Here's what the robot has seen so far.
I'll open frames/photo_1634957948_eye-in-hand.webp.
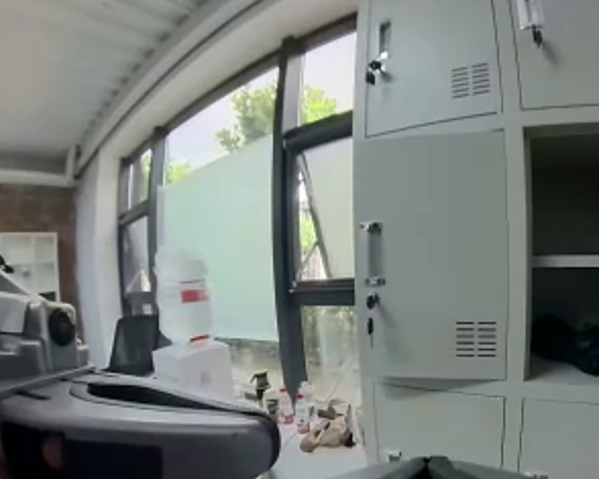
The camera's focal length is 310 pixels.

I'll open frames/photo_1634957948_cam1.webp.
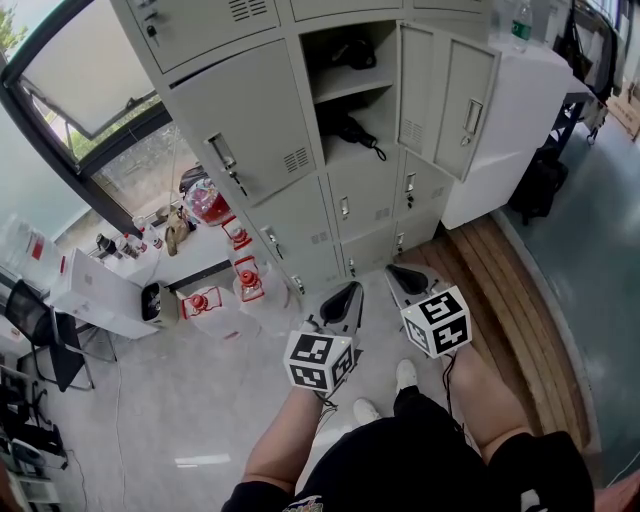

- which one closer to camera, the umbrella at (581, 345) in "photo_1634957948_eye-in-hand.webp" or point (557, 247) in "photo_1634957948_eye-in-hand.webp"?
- the umbrella at (581, 345) in "photo_1634957948_eye-in-hand.webp"
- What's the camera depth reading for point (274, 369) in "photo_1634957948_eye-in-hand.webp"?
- 1715 millimeters
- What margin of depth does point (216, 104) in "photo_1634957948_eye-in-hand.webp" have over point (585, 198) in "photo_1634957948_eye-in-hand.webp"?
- 1764 millimeters
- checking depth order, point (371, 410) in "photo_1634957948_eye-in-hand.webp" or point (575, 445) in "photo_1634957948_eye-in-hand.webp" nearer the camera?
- point (575, 445) in "photo_1634957948_eye-in-hand.webp"
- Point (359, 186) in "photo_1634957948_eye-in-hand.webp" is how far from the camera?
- 530 millimeters
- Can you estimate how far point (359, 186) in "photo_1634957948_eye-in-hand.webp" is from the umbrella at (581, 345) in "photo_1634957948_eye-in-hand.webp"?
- 478 millimeters
